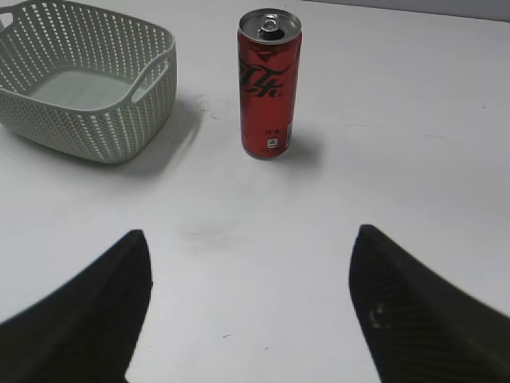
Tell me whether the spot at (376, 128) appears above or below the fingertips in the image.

Above.

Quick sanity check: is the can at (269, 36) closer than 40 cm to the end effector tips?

Yes.

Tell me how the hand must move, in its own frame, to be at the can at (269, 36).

Right 1.9 cm, up 4.5 cm and forward 24.1 cm.

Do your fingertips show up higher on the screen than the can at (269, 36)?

No.

